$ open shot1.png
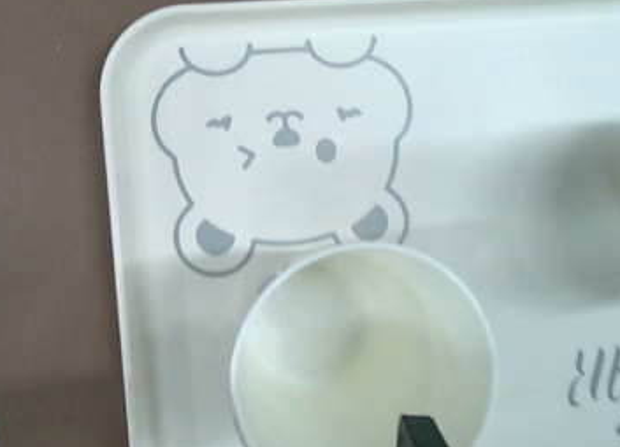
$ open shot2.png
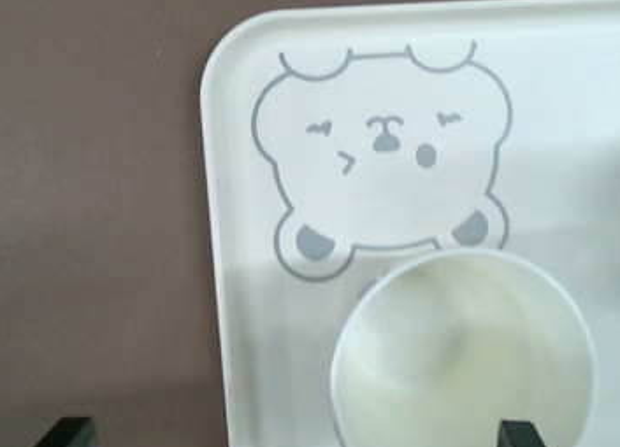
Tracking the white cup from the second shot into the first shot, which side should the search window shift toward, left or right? left
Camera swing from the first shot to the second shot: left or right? left
